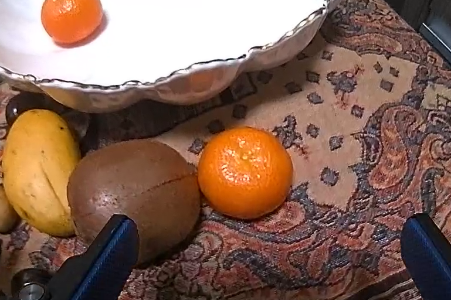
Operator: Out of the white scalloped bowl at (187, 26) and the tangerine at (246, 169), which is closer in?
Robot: tangerine
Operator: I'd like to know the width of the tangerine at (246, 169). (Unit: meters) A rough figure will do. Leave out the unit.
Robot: 0.04
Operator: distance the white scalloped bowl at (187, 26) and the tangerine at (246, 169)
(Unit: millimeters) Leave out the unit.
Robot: 141
